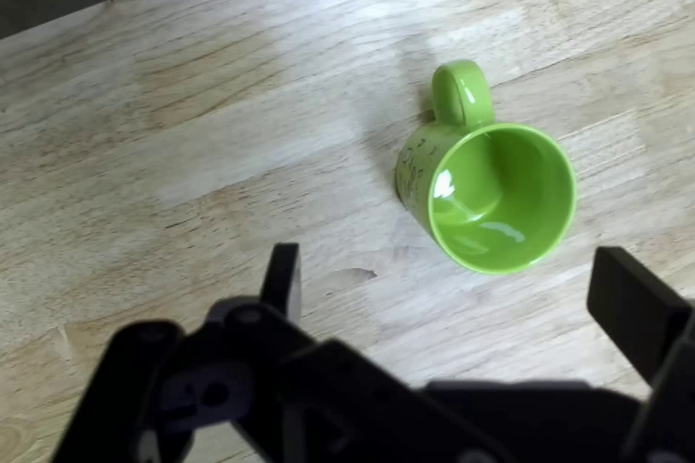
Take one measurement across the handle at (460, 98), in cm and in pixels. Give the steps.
Physical span ~ 4.0 cm
Endpoints: (453, 61), (467, 128)
Span in pixels = sqrt((467 - 453)**2 + (128 - 61)**2) = 68 px
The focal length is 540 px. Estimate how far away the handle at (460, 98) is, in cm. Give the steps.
Depth = focal length * physical span / span in pixels = 540 * 4.0 / 68 = 31.8 cm
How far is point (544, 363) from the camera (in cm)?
43.2
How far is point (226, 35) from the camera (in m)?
0.356
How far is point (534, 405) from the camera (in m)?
0.092
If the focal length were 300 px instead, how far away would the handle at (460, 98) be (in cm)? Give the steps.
Depth = focal length * physical span / span in pixels = 300 * 4.0 / 68 = 17.6 cm
